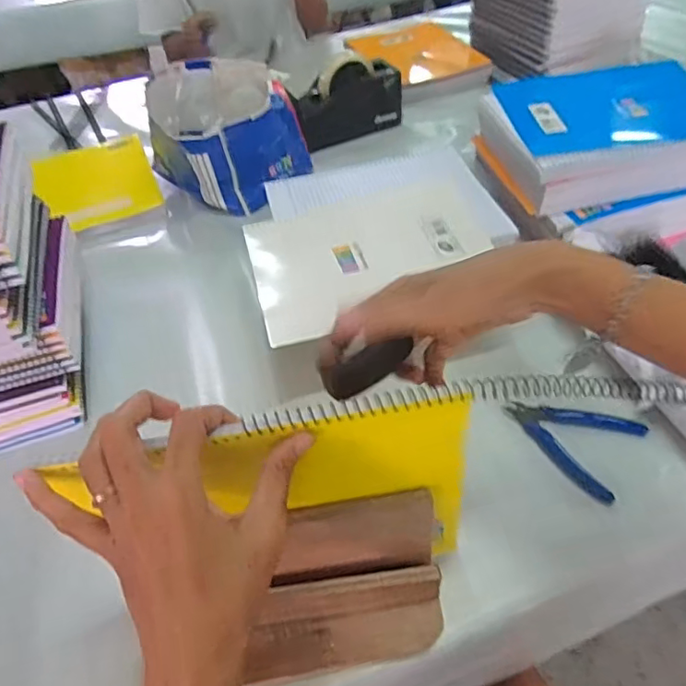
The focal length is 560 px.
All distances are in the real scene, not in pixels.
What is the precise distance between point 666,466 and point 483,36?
842 mm

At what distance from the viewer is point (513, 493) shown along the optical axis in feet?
1.604

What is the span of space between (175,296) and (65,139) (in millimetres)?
486

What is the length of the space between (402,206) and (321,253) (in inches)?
4.37

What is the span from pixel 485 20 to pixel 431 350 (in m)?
0.839

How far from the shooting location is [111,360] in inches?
24.27

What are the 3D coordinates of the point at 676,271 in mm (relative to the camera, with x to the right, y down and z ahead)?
(375, -80, 631)

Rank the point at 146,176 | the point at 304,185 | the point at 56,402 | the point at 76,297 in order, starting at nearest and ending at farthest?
the point at 56,402, the point at 76,297, the point at 304,185, the point at 146,176

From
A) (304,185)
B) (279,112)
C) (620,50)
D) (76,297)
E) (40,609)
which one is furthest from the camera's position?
(620,50)

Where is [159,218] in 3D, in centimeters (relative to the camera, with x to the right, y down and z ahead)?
(-26.4, -18.0, 80.6)

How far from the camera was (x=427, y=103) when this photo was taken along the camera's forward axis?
3.274 feet

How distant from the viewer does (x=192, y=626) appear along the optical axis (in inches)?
10.38

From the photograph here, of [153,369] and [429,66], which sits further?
[429,66]

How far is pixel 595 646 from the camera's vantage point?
1078 millimetres

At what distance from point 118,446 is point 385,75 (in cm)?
76.3

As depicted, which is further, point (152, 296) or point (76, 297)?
point (152, 296)

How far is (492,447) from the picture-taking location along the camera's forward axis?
1.686ft

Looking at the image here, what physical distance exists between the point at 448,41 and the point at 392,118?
0.292m

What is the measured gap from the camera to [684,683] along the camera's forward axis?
1.024m

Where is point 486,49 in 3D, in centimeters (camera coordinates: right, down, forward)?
(26.0, -53.2, 101.6)

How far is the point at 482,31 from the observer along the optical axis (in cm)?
101.5

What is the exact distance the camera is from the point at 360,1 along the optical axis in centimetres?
188.0

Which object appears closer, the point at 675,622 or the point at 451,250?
the point at 451,250
